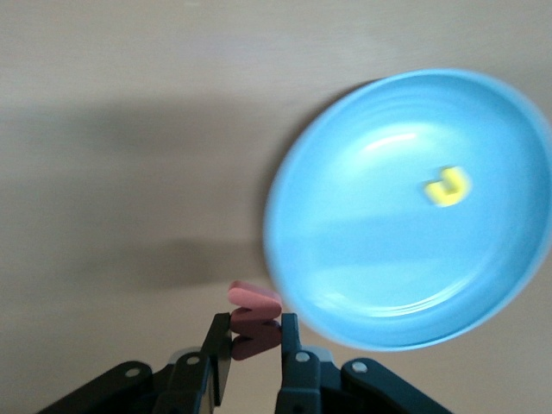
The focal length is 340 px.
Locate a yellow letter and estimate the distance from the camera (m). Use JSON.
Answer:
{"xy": [446, 186], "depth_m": 0.229}

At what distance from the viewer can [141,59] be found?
0.644 feet

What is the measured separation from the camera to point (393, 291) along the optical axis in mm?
254

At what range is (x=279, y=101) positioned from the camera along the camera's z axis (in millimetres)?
210

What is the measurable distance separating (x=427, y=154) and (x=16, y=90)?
0.259 metres

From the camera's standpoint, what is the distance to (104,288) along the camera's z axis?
23.9 centimetres

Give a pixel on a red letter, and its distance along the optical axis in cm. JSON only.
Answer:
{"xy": [255, 302], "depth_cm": 14.6}

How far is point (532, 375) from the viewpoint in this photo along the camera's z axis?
29.9 centimetres

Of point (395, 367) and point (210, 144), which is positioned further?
point (395, 367)

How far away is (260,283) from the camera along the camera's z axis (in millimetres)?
248

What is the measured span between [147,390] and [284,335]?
54mm

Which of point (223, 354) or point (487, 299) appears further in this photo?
point (487, 299)

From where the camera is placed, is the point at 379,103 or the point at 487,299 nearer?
the point at 379,103

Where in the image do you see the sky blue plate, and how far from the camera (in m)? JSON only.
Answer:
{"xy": [345, 259], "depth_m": 0.243}

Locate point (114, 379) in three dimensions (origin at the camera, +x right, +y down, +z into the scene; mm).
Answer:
(-52, 54, 104)

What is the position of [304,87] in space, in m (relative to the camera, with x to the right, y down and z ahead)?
(0.016, -0.076, 0.209)

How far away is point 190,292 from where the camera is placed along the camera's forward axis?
0.246m

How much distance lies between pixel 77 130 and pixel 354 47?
17.9 cm

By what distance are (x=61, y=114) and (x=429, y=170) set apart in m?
0.240

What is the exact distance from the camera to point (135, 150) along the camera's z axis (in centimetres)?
21.2
